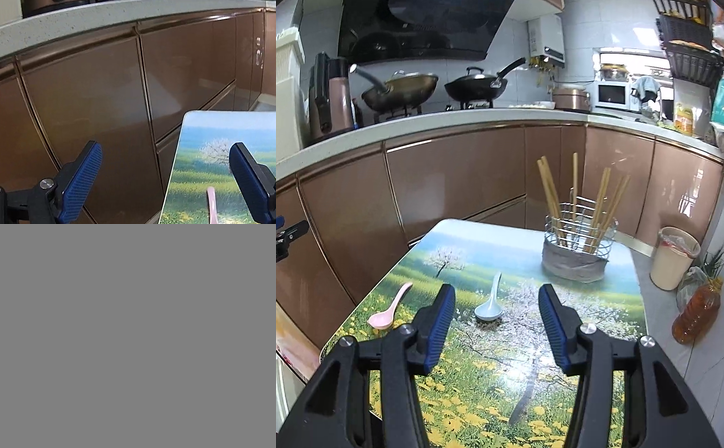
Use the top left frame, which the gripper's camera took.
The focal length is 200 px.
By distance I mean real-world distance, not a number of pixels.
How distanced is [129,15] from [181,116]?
356 mm

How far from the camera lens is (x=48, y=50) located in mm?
295

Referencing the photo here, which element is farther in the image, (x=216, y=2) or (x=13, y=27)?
(x=216, y=2)

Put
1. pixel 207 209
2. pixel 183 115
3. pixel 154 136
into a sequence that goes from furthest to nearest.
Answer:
pixel 183 115 > pixel 154 136 > pixel 207 209

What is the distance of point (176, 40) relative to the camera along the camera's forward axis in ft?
1.62

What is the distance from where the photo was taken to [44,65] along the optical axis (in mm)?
300

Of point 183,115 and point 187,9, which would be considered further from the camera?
point 183,115

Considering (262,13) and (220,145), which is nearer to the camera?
(220,145)

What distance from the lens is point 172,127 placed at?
1.967ft

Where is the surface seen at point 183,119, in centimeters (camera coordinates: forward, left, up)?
(58.3, -13.6, -2.2)

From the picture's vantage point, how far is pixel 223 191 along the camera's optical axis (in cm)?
34.1

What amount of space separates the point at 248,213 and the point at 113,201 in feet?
1.16

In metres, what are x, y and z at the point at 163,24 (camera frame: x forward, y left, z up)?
(0.449, -0.060, 0.215)

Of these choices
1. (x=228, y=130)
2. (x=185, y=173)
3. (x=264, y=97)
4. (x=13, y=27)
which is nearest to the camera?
(x=13, y=27)

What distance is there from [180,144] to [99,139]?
0.654 feet

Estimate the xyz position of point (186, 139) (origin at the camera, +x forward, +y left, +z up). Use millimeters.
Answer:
(497, -123, -73)

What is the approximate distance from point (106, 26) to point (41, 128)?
22.5cm

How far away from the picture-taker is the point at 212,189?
0.34m

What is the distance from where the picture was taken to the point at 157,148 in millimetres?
576

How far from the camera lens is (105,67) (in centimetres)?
38.5

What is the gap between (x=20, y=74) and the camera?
10.83 inches

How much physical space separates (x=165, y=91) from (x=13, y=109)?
1.243 ft

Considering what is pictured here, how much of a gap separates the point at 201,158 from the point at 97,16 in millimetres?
369
